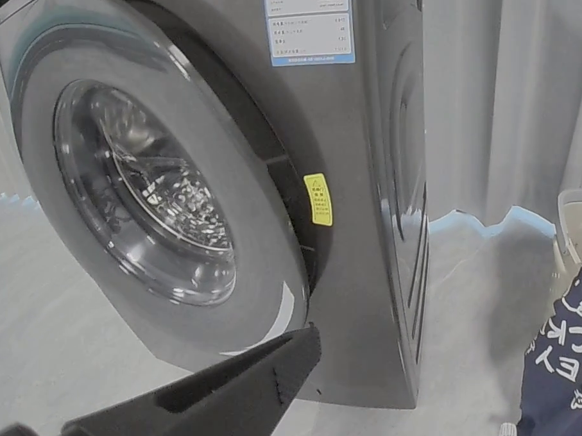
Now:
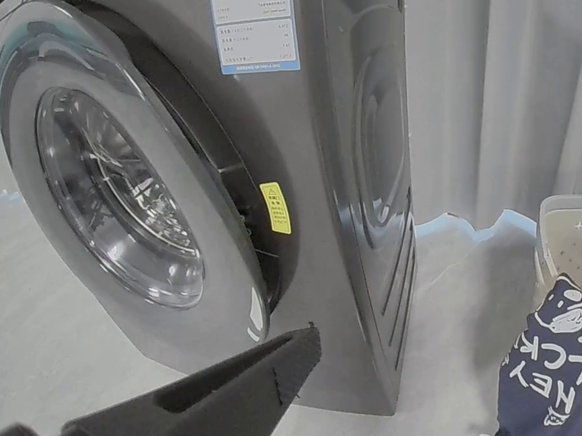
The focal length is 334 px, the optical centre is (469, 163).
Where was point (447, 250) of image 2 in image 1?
[458, 246]
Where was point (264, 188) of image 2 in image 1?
[308, 180]
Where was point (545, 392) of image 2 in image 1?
[572, 375]
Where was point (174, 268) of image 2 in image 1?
[199, 267]
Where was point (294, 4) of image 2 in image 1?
out of view
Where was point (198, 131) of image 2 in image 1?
[246, 122]
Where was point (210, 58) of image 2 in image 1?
[259, 50]
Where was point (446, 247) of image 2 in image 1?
[457, 243]
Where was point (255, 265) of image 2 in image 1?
[300, 256]
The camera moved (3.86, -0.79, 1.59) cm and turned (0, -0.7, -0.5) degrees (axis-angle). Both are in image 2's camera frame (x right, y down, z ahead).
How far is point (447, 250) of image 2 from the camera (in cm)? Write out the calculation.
Same point in image 1: (458, 246)
Lens distortion: small
With the camera's turn undone = (458, 246) rotated by (0, 0.7, 0.5) degrees = (461, 246)
Shift in x = 461 - 447 = 14 px
Pixels from centre = 461 - 469 = -8 px
Depth = (focal length · move right - pixels from centre · move ahead) / shift = (334 · 3.86 - (-8) · 1.59) / 14 = (1289.24 - (-12.72)) / 14 = 1301.96 / 14 = 93.0 cm
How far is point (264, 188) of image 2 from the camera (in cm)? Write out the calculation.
Same point in image 1: (308, 180)
Lens distortion: too large to triangulate
Estimated depth ≈ 26.1 cm
